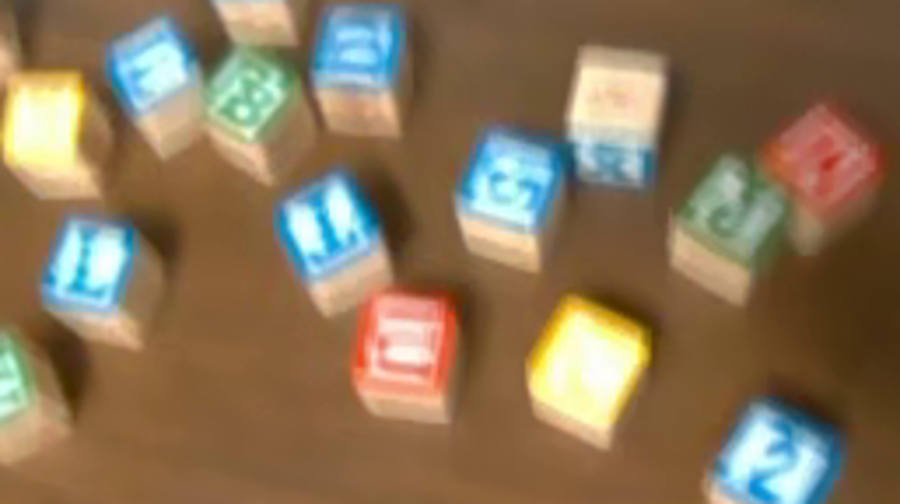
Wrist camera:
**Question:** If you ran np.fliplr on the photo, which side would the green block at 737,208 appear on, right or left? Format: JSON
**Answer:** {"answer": "left"}

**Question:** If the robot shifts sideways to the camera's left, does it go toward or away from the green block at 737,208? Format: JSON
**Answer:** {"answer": "away from"}

